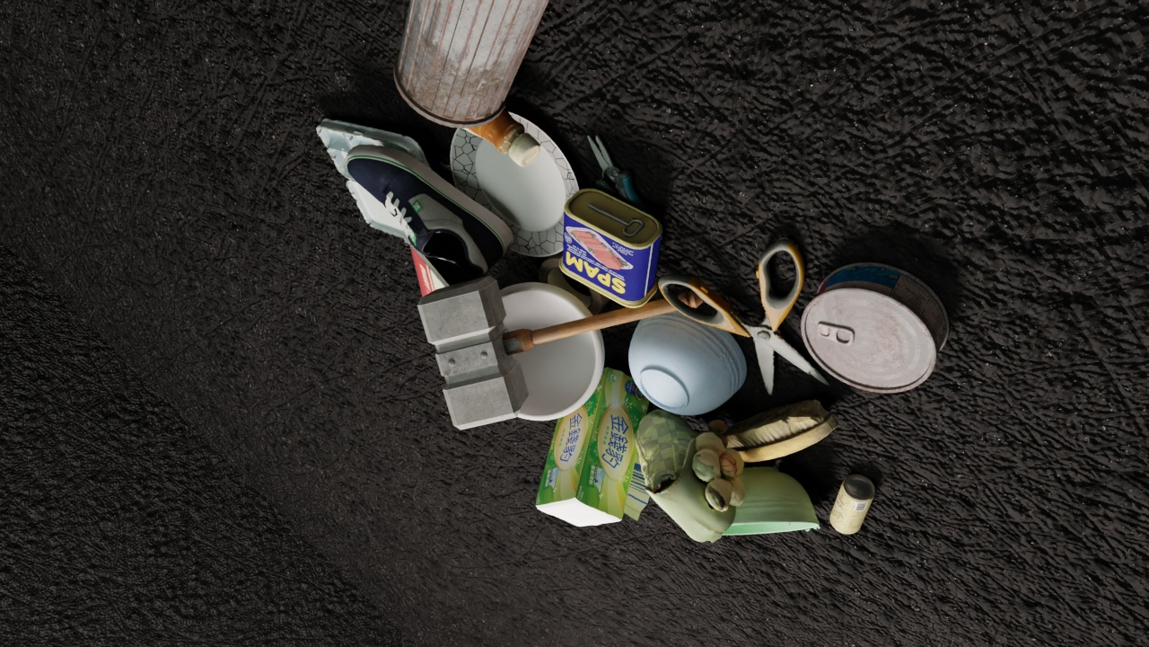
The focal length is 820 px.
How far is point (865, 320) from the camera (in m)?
0.786
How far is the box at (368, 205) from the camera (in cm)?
111.8
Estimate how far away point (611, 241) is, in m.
0.880
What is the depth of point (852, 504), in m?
0.984
